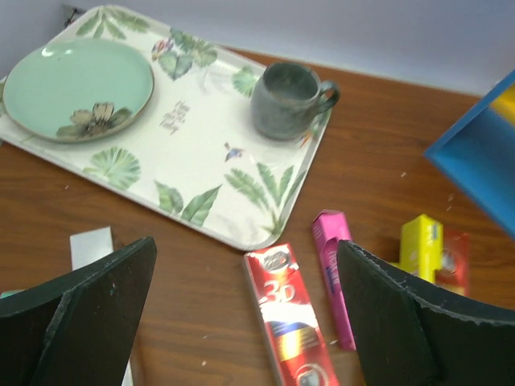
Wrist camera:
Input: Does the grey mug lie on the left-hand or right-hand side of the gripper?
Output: Right
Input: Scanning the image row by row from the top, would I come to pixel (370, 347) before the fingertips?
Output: No
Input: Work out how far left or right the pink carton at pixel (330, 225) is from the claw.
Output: Right: 9.5 cm
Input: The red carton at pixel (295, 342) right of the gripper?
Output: Yes
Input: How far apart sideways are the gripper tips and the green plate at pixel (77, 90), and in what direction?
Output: Left: 26.0 cm
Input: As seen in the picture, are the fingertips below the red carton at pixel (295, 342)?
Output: No
